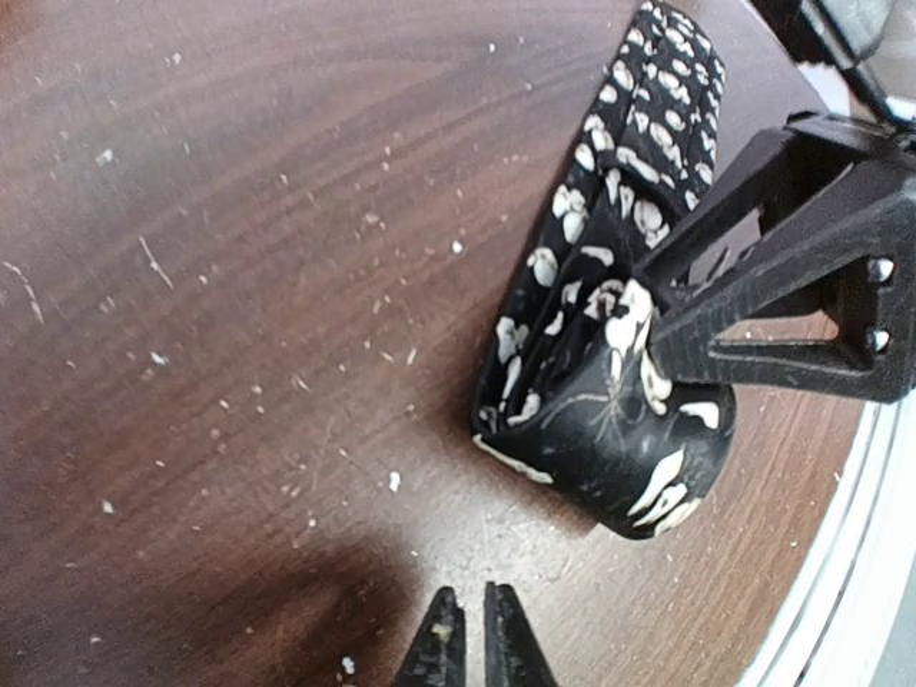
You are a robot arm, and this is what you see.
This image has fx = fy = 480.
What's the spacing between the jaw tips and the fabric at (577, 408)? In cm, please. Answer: 4.8 cm.
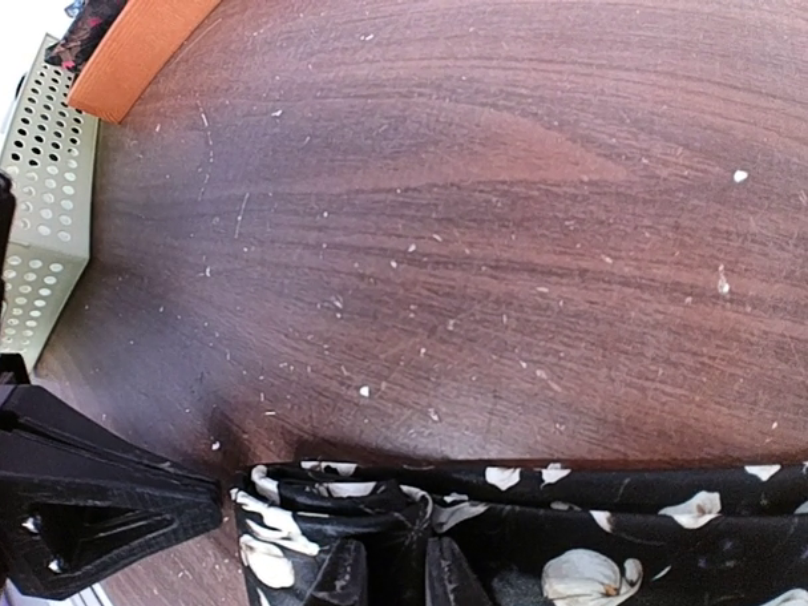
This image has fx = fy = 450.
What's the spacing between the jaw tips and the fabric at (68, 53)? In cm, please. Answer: 34.4 cm.
